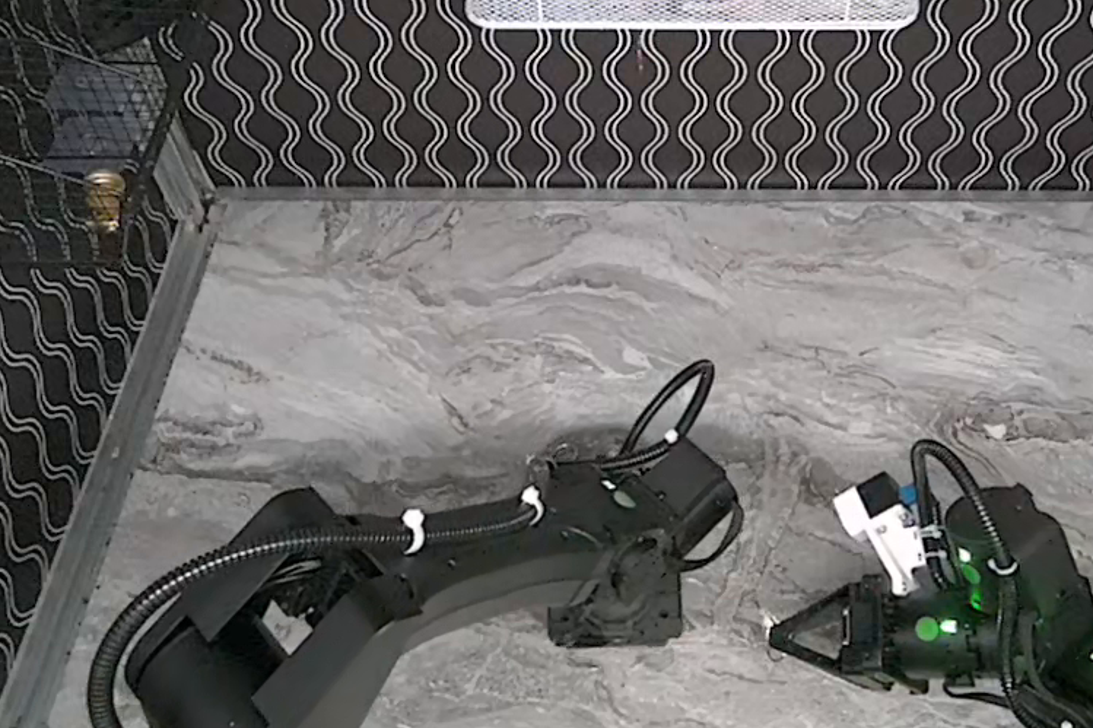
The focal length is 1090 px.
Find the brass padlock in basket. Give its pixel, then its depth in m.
(104, 186), 0.822 m
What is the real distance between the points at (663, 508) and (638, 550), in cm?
7.1
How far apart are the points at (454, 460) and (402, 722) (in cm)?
24.1
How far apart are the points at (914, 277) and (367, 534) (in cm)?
76.9
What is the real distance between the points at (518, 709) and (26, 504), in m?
0.48
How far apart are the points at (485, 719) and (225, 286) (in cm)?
55.0
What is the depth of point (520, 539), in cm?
58.9
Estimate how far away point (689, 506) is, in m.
0.74
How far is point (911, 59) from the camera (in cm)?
113.6
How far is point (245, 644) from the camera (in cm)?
50.0
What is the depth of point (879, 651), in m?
0.71
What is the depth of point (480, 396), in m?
1.07
